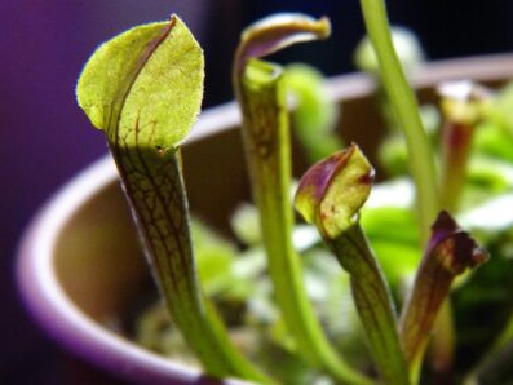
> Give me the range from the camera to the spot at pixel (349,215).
19.9cm.
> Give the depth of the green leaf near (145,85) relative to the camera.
18.8cm or so.
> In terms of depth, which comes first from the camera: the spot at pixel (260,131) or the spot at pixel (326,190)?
The spot at pixel (326,190) is nearer the lens.
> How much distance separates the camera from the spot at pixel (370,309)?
The camera is 21.5cm from the spot at pixel (370,309).
